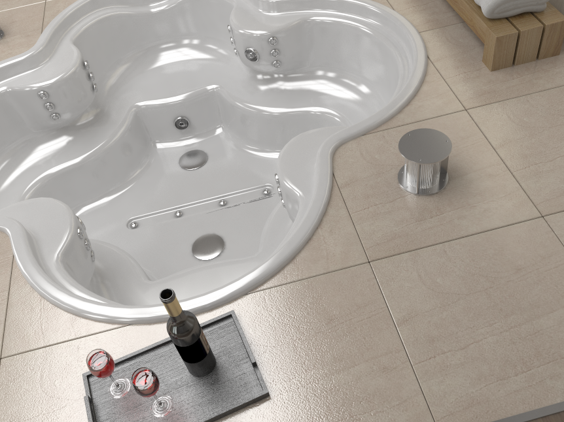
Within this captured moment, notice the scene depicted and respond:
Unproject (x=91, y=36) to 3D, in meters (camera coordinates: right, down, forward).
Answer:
(-0.91, -0.84, 2.81)

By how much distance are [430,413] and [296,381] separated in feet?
1.02

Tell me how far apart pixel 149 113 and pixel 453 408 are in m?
2.14

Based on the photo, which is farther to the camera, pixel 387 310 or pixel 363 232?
pixel 363 232

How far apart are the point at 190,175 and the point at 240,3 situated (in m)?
0.84

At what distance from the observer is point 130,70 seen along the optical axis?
3.02m

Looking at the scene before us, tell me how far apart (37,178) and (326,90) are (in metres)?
1.36

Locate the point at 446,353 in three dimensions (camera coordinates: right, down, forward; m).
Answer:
(0.39, 0.34, 1.36)

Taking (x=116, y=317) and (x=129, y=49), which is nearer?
(x=116, y=317)

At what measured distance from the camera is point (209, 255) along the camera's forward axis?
248cm

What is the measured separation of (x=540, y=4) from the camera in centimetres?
197

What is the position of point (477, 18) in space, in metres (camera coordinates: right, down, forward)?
(0.69, -0.68, 2.04)

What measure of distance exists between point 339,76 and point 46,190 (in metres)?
1.43

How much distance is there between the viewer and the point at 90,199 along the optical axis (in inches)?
109

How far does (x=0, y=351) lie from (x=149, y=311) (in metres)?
0.40

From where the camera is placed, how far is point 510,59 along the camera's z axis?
6.63 ft

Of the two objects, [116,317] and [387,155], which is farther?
[387,155]

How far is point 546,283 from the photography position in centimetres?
145

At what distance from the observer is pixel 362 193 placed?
5.69ft

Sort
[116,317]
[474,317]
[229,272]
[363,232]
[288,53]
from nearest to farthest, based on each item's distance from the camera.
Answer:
[474,317] → [116,317] → [363,232] → [229,272] → [288,53]

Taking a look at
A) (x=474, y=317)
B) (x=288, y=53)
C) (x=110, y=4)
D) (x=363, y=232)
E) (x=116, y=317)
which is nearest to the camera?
(x=474, y=317)

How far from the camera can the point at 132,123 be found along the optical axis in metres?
2.83

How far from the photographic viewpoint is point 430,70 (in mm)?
2092
